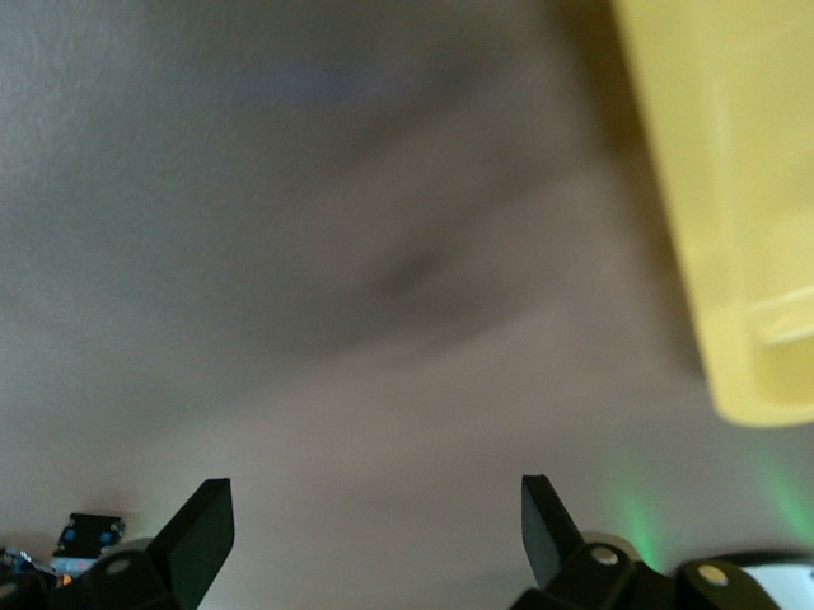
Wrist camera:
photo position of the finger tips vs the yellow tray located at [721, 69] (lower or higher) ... lower
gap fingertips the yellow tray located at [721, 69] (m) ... 0.155
